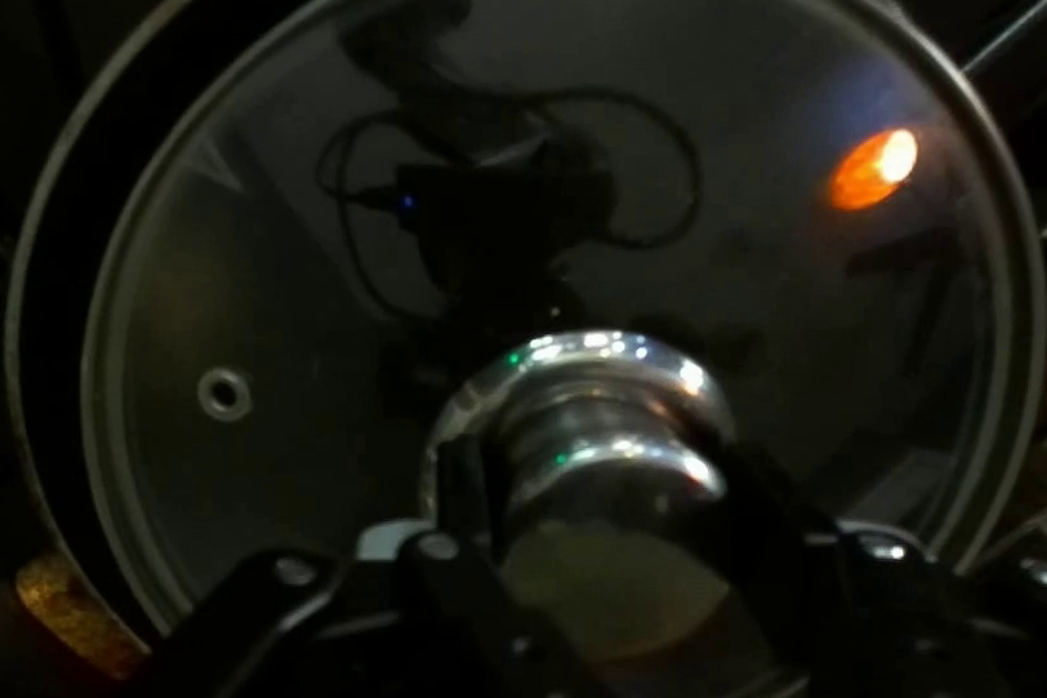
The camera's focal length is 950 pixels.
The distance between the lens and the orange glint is 7in.
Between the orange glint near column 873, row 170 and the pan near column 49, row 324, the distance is 6in.
